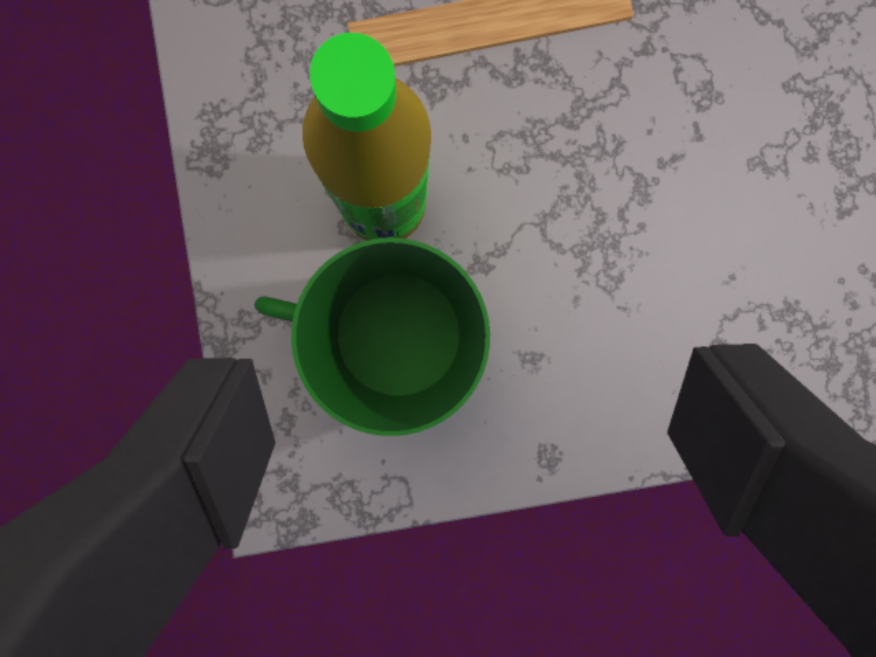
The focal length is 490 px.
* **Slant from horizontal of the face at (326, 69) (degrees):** 0°
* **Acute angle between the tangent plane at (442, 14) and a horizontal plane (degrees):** 0°
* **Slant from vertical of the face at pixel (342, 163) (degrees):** 26°
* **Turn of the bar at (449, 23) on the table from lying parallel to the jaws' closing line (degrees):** 11°
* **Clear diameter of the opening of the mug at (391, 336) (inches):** 4 inches
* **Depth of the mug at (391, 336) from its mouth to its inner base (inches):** 4 inches
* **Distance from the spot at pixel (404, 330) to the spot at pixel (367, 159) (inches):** 6 inches
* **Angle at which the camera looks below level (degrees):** 87°
